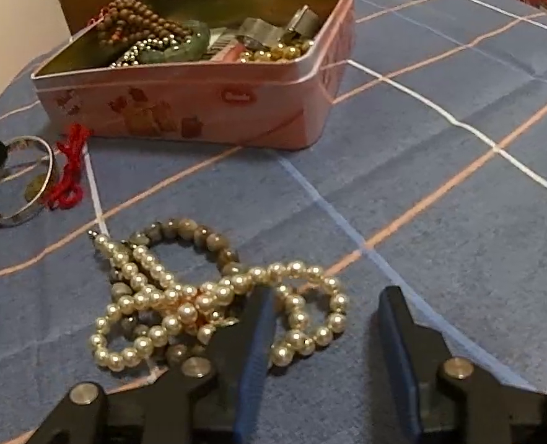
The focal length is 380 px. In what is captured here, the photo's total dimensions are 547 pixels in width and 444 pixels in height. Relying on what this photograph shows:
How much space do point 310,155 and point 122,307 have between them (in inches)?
4.38

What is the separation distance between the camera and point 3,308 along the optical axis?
144 mm

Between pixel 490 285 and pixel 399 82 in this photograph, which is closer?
pixel 490 285

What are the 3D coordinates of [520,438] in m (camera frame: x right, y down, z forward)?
(0.050, 0.048, 0.058)

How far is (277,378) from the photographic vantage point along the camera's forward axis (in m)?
0.114

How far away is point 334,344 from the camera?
11.9cm

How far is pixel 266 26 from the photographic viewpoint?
237 millimetres

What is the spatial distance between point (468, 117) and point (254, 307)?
15.9 cm

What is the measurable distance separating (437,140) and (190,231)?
12.7cm

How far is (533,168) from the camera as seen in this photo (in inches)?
5.93

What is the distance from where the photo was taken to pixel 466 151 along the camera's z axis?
0.168 metres

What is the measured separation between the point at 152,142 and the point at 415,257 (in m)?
0.156

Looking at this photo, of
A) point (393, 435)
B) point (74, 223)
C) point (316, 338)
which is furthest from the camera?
point (74, 223)

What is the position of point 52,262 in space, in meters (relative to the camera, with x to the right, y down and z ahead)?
(-0.108, 0.021, 0.162)

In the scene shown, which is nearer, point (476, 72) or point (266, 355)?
point (266, 355)

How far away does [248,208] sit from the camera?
6.54 inches

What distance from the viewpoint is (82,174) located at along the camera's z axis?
203 mm

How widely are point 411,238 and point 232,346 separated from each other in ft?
0.285

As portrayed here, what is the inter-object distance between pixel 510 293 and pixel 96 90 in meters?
0.230

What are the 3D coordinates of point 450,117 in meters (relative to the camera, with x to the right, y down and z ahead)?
(0.096, -0.057, 0.187)

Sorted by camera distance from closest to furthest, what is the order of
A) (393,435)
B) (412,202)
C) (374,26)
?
(393,435), (412,202), (374,26)

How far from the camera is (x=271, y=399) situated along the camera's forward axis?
0.110 m

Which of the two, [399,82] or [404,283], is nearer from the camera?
[404,283]
